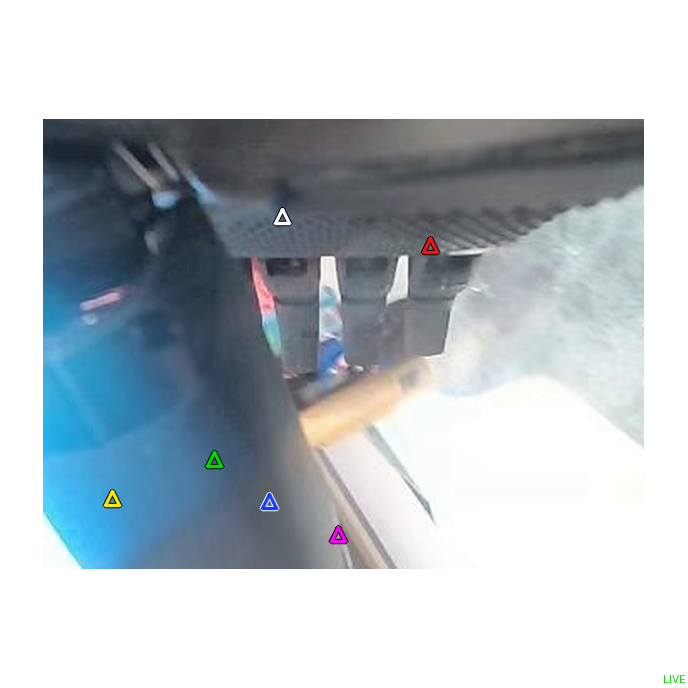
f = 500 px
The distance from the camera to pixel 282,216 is 6.5 cm.
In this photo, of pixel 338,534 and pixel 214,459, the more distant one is pixel 338,534.
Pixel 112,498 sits 5.8 cm from the camera.
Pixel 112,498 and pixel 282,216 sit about 4.0 cm from each other.
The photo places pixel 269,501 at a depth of 6.9 cm.
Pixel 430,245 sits 8.1 cm from the camera.
